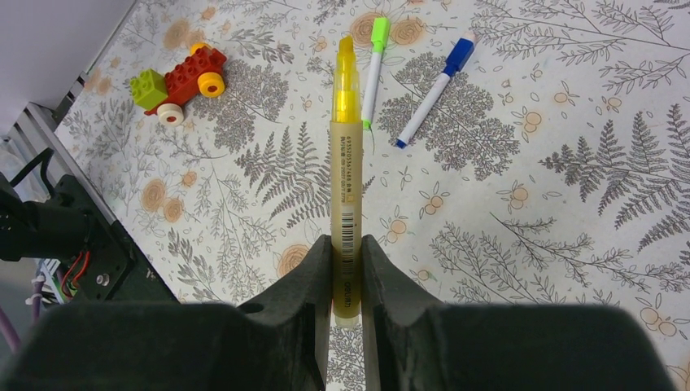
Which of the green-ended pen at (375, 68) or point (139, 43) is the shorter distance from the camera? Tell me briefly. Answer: That's the green-ended pen at (375, 68).
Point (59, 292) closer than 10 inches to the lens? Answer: no
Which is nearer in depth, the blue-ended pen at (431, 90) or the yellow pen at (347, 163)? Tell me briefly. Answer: The nearer one is the yellow pen.
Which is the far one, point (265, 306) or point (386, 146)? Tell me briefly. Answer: Point (386, 146) is the farther one.
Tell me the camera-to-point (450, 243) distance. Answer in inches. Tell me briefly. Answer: The camera is 10.6 inches from point (450, 243).
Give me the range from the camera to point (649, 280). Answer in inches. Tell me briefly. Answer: 8.6 inches or so.
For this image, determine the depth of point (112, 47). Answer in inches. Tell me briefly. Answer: Looks like 20.4 inches.
